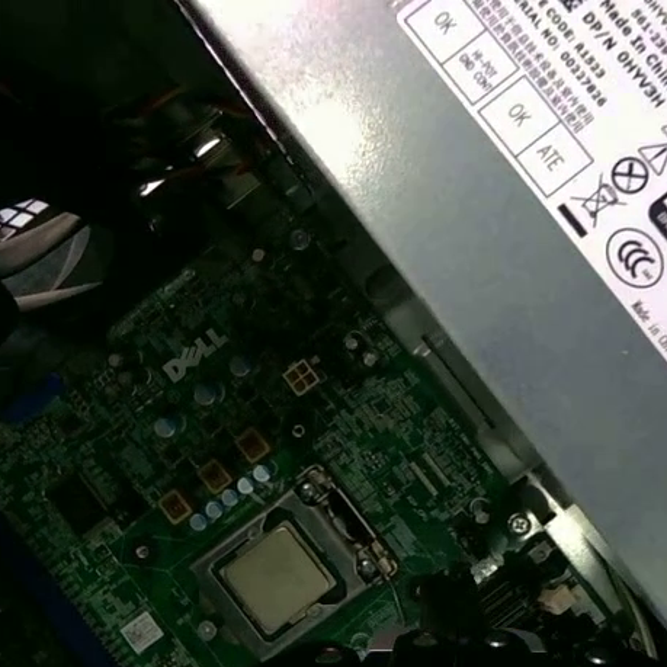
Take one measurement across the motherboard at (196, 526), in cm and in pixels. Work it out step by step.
Physical size ≈ 15.8 cm
Edges: (87, 623), (400, 347)
Size in pixels = sqrt((400 - 87)^2 + (623 - 347)^2) = 417 px
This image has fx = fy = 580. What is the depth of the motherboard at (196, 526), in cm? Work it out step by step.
Distance from the camera = focal length * physical size / size in pixels = 580 * 15.8 / 417 = 22.0 cm
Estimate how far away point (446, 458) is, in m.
0.214
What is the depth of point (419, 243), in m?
0.071
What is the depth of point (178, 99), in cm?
13.1
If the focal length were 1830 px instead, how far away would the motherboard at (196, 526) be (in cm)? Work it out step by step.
Distance from the camera = focal length * physical size / size in pixels = 1830 * 15.8 / 417 = 69.3 cm
